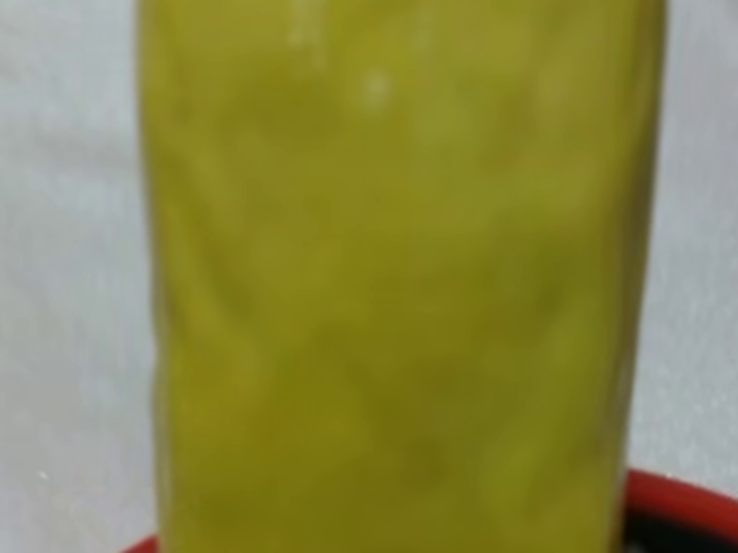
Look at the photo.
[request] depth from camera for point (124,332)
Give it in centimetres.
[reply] About 20 cm.
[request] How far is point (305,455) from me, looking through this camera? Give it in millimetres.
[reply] About 81 mm.
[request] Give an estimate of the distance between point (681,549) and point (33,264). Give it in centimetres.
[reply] Roughly 12 cm.
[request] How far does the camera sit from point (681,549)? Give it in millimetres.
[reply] I'd say 129 mm.
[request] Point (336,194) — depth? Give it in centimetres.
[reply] 8 cm or so.
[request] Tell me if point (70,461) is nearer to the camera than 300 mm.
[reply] Yes
